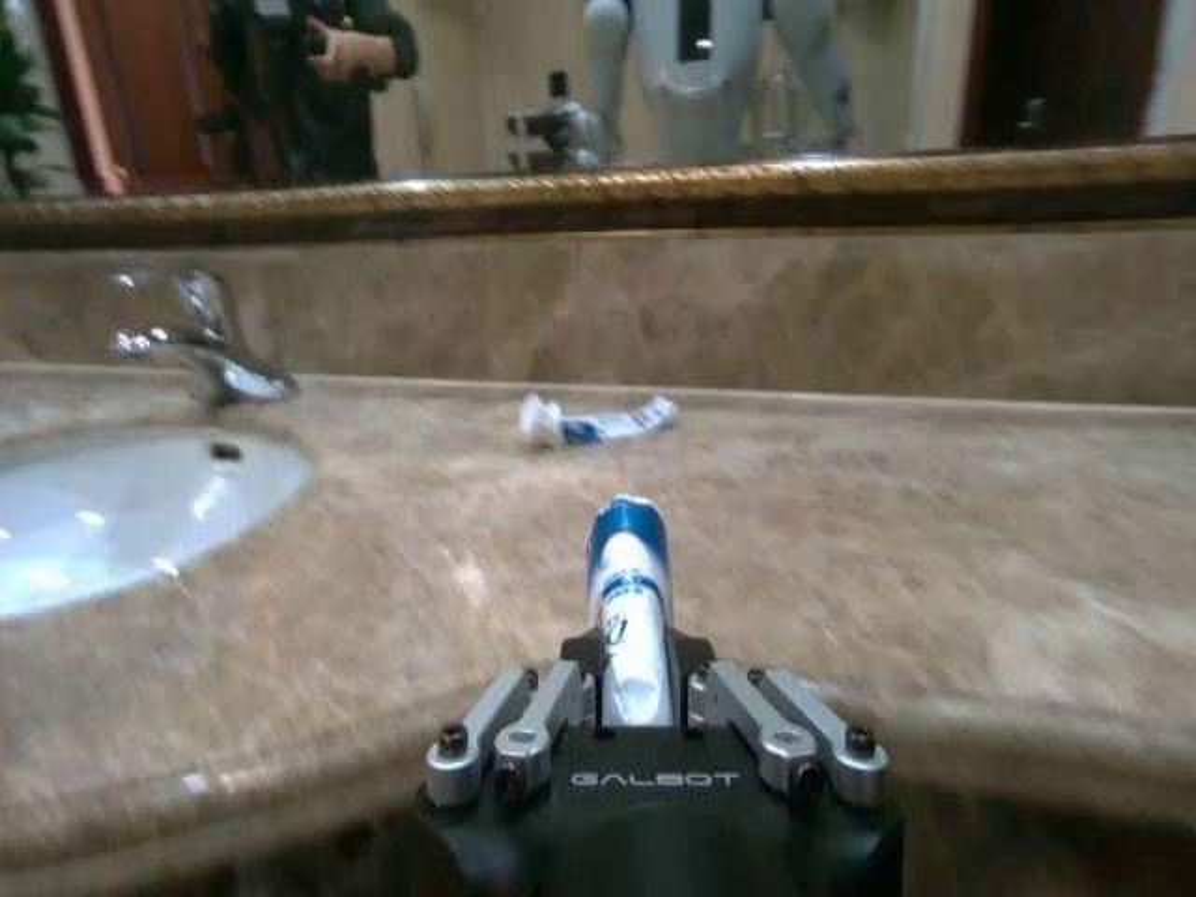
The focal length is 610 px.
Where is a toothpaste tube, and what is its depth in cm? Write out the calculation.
Location: (546, 425)
Edge pixels: (520, 419), (673, 423)
Apparent span = √((673 - 520)² + (423 - 419)²) = 153 px
Real span ≈ 15.1 cm
Depth = focal length · real span / apparent span = 610 · 15.1 / 153 = 60.2 cm
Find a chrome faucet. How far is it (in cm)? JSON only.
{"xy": [210, 344], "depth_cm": 68.5}
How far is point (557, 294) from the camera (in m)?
0.683
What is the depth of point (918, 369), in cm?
61.1
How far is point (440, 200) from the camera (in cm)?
67.7
